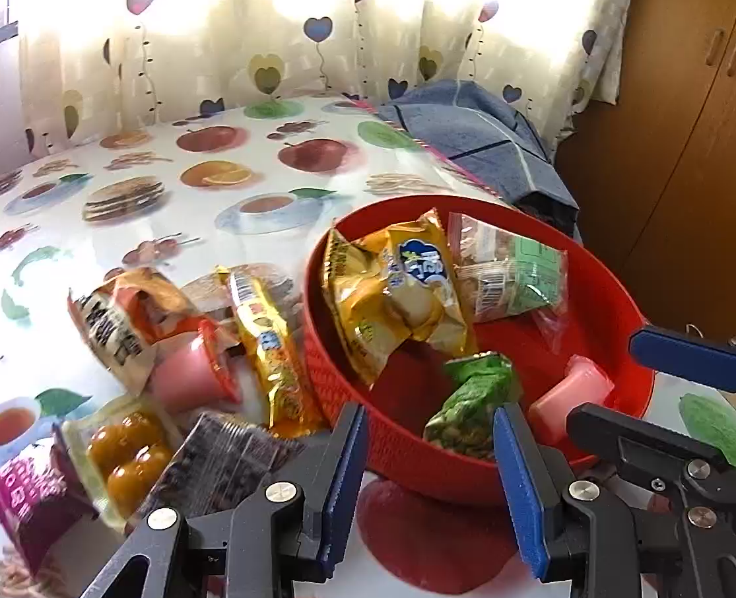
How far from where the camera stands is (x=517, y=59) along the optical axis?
74.2cm

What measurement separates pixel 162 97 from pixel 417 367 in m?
0.554

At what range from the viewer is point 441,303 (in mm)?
213

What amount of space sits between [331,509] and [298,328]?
187 millimetres

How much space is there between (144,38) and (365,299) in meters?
0.532

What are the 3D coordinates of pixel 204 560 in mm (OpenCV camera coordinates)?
(-35, 52, 65)

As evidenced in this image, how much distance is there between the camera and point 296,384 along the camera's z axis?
8.05 inches

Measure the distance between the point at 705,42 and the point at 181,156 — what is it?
100.7 cm

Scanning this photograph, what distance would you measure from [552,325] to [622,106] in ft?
2.797

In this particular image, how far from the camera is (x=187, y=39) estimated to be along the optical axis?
44.8 centimetres

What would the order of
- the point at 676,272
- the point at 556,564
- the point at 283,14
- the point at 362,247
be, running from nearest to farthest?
the point at 556,564 < the point at 362,247 < the point at 283,14 < the point at 676,272

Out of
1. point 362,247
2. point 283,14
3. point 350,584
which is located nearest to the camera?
point 350,584

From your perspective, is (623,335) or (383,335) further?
(623,335)

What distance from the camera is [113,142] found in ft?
1.483

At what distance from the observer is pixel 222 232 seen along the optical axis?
323 mm

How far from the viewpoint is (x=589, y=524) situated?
0.058 metres

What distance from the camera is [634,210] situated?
2.680ft

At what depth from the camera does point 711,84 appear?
53.8 cm

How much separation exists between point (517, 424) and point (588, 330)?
0.702 feet

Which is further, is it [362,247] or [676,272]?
[676,272]

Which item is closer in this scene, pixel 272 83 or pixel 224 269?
pixel 224 269

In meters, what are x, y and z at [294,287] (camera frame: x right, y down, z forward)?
(-0.052, -0.008, 0.285)

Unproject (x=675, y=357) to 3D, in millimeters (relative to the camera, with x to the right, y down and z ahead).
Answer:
(115, 22, 120)
